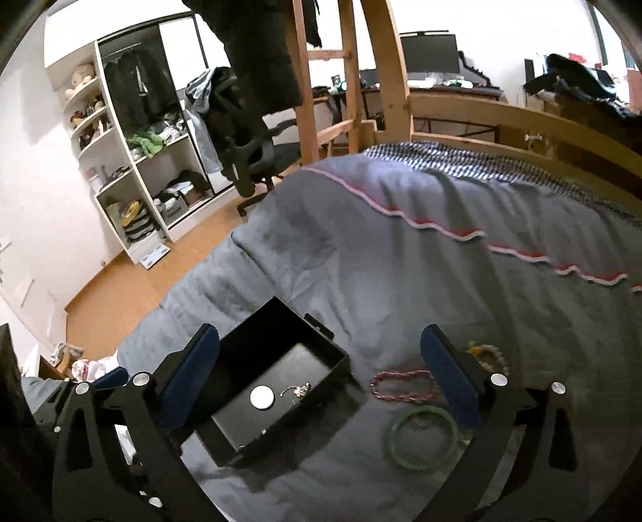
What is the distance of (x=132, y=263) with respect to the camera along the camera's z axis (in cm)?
172.4

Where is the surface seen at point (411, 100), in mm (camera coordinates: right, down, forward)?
(295, -518, 650)

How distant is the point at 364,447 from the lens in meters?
0.196

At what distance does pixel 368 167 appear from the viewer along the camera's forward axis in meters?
0.476

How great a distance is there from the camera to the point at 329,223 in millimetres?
371

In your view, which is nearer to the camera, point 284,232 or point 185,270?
point 284,232

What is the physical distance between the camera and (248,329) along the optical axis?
0.269 meters

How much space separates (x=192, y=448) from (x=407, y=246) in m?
0.409

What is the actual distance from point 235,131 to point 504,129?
168.8 centimetres

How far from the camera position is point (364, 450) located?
0.194 m

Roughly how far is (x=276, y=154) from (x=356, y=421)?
4.757ft

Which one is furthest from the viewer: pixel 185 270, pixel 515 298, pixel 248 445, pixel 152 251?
pixel 152 251

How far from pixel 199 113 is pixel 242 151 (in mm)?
348

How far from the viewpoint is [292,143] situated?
152.7cm

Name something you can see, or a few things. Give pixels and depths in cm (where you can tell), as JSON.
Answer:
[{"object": "black open jewelry box", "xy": [333, 357]}, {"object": "grey bed cover", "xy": [401, 261], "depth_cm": 34.6}, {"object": "white round disc", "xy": [262, 398], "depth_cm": 25.4}, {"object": "pink bead bracelet", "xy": [401, 386]}, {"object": "green bangle", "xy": [425, 436]}]

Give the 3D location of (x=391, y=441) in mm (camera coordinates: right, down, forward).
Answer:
(71, 182, 194)

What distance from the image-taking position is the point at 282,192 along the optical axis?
0.380 meters

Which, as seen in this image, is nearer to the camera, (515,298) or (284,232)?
(515,298)
